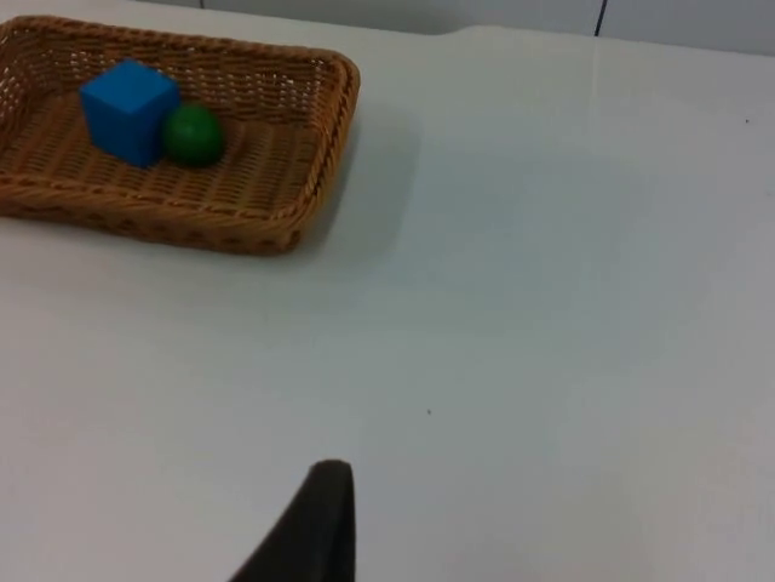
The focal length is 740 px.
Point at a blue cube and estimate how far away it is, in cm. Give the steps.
Pixel: (127, 102)
Edges: (107, 152), (145, 67)
Span in pixels = √((145 - 107)² + (152 - 67)²) = 93 px
Physical span ≈ 7.0 cm
Depth = focal length × physical span / span in pixels = 740 × 7.0 / 93 = 55.7 cm
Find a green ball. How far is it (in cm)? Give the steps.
Pixel: (191, 132)
Edges: (162, 135), (223, 135)
Span in pixels = 223 - 162 = 61 px
Physical span ≈ 4.4 cm
Depth = focal length × physical span / span in pixels = 740 × 4.4 / 61 = 53.4 cm
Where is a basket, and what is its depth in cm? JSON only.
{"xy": [283, 100], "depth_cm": 59.7}
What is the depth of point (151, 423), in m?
0.438
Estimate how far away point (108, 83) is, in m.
0.546
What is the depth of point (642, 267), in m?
0.530
